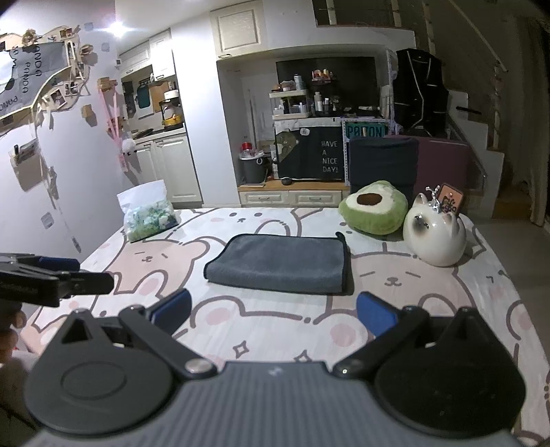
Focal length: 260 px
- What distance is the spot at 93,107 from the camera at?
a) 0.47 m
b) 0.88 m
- b
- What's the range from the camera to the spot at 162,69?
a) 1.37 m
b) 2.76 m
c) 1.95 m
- c
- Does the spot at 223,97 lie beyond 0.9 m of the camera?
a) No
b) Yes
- b
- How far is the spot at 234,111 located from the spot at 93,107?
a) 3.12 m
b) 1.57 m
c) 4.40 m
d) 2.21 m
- b
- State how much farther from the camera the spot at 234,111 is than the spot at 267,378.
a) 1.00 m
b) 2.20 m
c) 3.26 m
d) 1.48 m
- b
